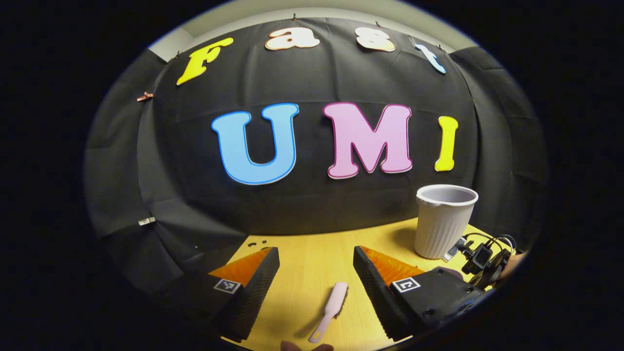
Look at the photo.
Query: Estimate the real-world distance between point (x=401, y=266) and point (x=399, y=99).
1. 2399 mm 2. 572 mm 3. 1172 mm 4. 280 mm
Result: 2. 572 mm
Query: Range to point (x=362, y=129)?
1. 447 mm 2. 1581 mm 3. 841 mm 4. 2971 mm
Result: 1. 447 mm
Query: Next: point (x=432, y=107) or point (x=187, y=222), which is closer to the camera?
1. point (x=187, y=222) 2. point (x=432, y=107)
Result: 2. point (x=432, y=107)
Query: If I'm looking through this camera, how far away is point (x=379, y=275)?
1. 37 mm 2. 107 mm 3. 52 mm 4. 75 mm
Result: 4. 75 mm
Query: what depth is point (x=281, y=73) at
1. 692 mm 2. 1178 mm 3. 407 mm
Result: 3. 407 mm
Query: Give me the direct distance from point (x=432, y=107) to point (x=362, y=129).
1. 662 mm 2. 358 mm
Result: 2. 358 mm
